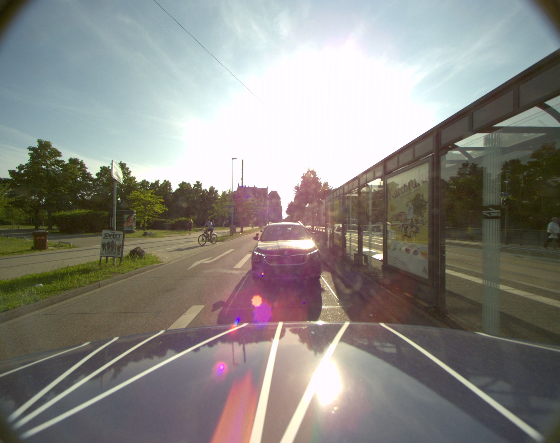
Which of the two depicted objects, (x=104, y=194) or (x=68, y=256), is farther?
(x=104, y=194)

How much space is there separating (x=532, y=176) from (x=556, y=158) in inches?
1015

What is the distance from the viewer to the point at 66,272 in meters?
6.18

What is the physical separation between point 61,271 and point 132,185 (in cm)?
4252

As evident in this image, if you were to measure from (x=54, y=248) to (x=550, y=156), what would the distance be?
59.3 ft

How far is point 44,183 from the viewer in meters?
30.1

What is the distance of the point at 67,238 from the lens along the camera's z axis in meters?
17.6

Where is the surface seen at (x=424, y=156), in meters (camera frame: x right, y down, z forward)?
(2.10, -0.99, 2.88)

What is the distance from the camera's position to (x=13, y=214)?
39.8m

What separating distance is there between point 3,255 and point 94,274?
6611mm

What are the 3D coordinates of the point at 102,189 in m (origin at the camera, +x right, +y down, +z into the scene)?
(-39.54, -7.58, 43.50)

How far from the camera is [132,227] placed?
21875 millimetres

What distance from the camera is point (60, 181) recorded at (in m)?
30.0

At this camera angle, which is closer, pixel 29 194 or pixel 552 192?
pixel 552 192

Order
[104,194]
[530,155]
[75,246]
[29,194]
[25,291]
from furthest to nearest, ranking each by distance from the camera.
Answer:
[104,194]
[29,194]
[75,246]
[25,291]
[530,155]

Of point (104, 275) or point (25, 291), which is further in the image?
point (104, 275)

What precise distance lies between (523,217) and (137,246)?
40.1 m

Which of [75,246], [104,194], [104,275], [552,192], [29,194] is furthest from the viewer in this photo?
[104,194]

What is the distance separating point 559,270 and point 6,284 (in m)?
17.5

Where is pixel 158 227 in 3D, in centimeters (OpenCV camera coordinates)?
(-2299, 74, 3671)

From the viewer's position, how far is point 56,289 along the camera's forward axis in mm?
4795

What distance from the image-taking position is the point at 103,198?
36.2m

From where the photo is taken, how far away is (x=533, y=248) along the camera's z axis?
11.0 metres
